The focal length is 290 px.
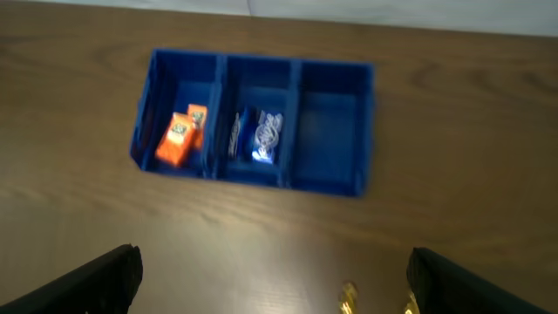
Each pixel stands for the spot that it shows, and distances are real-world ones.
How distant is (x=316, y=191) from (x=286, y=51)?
234 millimetres

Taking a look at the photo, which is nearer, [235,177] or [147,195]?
[235,177]

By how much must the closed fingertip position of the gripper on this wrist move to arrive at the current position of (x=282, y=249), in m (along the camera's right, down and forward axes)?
(0.006, 0.092, 0.294)

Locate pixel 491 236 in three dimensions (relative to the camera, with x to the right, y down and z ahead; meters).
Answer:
(0.287, 0.103, 0.380)

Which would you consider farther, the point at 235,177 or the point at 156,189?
the point at 156,189

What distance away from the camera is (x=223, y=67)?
0.367 meters

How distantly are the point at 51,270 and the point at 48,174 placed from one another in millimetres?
145

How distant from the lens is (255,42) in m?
0.466

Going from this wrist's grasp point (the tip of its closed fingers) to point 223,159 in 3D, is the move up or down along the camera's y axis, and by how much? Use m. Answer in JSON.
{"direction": "up", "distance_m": 0.031}

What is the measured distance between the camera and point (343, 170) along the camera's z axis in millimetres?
406

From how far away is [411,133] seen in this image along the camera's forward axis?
418 millimetres

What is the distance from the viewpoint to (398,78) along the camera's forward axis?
17.24 inches

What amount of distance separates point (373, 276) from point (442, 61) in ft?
1.111

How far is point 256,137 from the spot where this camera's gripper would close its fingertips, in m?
0.306

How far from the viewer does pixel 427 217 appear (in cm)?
39.1

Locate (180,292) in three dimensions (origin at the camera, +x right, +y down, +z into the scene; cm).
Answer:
(-13.3, 18.2, 38.9)

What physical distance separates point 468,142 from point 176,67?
0.436 metres

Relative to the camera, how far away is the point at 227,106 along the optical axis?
39.1 centimetres

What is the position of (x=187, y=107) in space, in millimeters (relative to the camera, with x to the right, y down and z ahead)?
(-139, -80, 438)

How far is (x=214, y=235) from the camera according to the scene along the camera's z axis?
1.322 ft

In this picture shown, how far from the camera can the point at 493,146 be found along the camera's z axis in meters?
0.407

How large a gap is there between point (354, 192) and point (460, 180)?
0.526 ft

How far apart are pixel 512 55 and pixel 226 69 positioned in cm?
43.4

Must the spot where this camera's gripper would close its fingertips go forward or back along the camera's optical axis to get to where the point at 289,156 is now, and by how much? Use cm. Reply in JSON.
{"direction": "forward", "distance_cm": 24.3}
